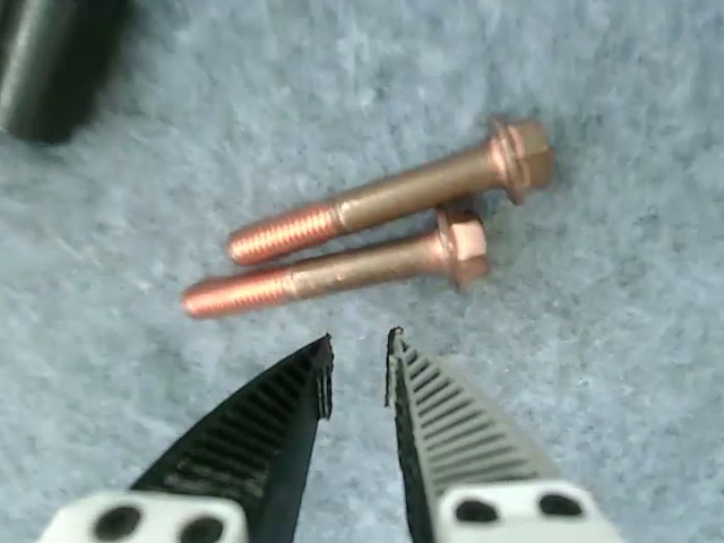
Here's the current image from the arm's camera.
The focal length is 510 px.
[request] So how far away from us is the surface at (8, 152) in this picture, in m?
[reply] 0.12 m
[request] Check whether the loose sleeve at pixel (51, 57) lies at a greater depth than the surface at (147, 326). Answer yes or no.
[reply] no
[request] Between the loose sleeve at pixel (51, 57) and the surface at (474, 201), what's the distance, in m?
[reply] 0.09 m
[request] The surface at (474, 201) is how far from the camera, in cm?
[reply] 12 cm
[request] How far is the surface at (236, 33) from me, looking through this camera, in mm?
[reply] 109 mm
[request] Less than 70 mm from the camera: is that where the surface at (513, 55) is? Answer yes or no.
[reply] no
